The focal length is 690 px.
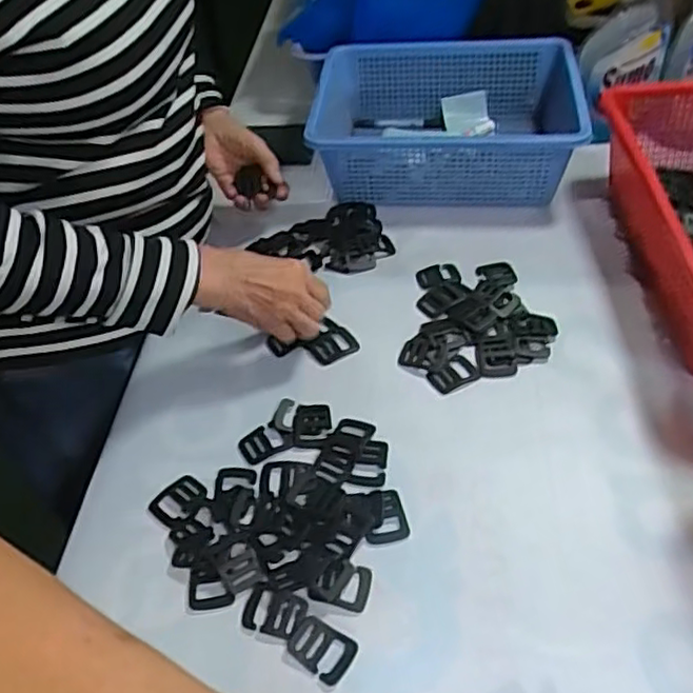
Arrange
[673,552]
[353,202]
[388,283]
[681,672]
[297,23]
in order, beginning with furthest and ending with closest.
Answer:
[297,23]
[353,202]
[388,283]
[673,552]
[681,672]

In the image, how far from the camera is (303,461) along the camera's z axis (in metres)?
0.576

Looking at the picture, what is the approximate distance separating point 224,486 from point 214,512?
25mm

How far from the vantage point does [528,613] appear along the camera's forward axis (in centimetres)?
48.0

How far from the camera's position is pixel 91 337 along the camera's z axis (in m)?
0.661

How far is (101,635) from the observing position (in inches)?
10.52

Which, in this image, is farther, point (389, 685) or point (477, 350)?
point (477, 350)

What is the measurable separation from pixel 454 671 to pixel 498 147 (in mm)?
528

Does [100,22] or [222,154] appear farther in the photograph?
[222,154]

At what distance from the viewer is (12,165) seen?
537 millimetres

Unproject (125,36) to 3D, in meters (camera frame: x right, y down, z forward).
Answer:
(-0.167, -0.234, 0.520)

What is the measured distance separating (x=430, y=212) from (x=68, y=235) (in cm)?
43.4

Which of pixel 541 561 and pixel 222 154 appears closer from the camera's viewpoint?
pixel 541 561

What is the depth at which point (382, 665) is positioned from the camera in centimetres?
46.3

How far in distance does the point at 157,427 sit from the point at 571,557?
0.367 m

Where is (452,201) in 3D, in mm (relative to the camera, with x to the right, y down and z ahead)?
(122, -168, 796)

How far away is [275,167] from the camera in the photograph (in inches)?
28.91

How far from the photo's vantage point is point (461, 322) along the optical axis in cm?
66.5

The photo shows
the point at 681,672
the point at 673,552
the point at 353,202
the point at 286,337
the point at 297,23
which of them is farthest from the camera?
the point at 297,23

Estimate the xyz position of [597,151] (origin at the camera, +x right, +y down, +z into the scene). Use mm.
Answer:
(303, -236, 831)

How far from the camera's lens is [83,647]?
10.27 inches

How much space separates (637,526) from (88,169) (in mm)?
514

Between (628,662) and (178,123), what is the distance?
1.840ft
